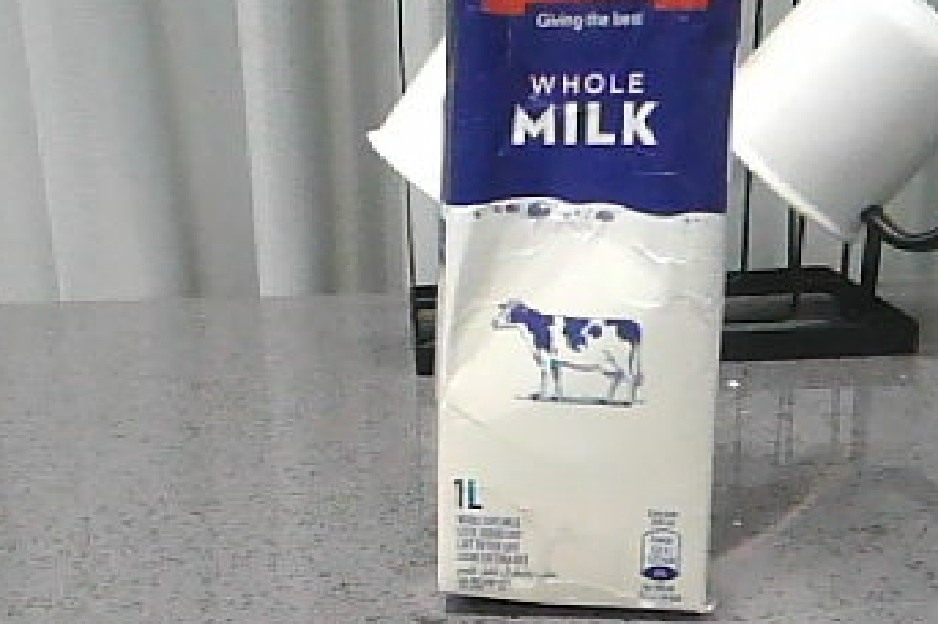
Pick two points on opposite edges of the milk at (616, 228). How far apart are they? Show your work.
Physical span ≈ 6.9 cm
Edges: (443, 222), (722, 233)
Span in pixels = sqrt((722 - 443)^2 + (233 - 222)^2) = 279 px
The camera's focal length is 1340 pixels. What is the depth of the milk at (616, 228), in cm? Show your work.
Distance = focal length * physical span / span in pixels = 1340 * 6.9 / 279 = 33.1 cm
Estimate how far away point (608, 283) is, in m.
0.337
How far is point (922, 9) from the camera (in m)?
0.530
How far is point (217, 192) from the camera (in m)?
0.784
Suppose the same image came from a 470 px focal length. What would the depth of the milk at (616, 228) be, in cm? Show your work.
Distance = focal length * physical span / span in pixels = 470 * 6.9 / 279 = 11.6 cm
